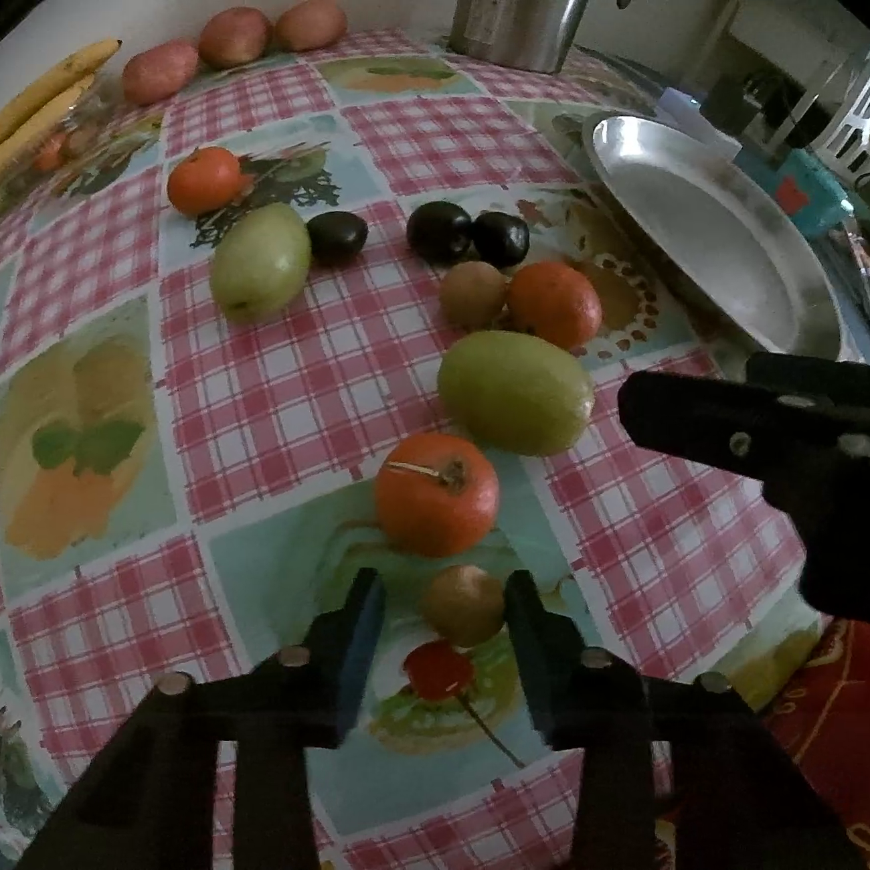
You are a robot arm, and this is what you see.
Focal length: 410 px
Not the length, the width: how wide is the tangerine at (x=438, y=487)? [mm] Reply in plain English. It measures about 35 mm.
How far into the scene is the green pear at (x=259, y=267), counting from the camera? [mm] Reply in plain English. The green pear at (x=259, y=267) sits about 119 mm away.
